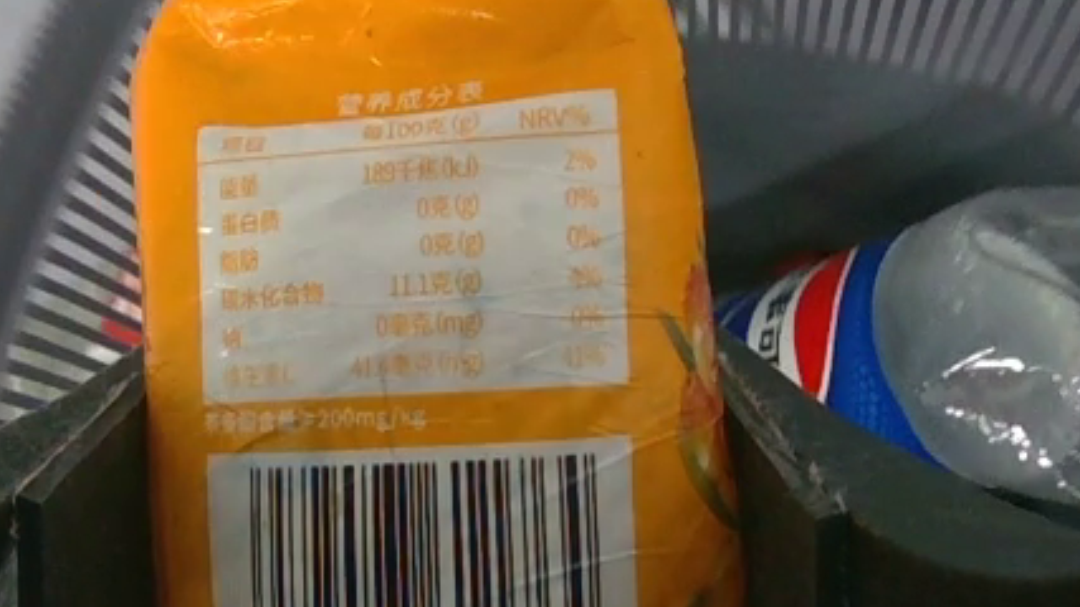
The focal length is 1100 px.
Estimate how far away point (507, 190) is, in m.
0.104
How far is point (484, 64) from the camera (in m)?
0.106
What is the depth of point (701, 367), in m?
0.106
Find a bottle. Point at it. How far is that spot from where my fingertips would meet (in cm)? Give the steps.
Where the fingertips would meet: pixel (462, 343), depth ≈ 14.9 cm
Bottle: pixel (443, 499), depth ≈ 9.8 cm
Forward = object depth - fingertip depth = 9.8 - 14.9 = -5.1 cm
Right of the fingertips ≈ 0.0 cm
Down from the fingertips ≈ 0.8 cm
Total distance = √(forward² + right² + down²) = √((-5.1)² + 0.0² + 0.8²) = 5.2 cm
